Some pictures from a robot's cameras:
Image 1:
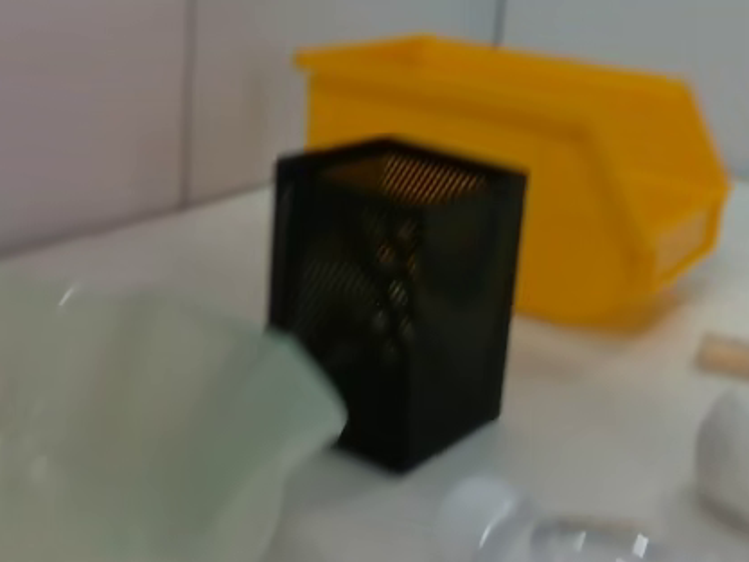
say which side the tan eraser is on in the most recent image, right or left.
Right.
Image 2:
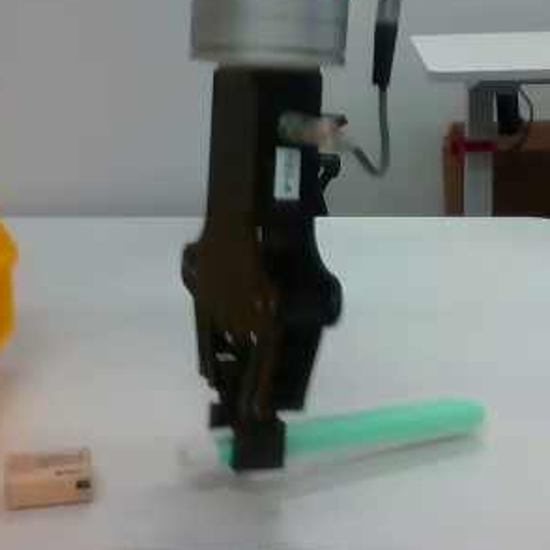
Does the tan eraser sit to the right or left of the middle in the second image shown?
Left.
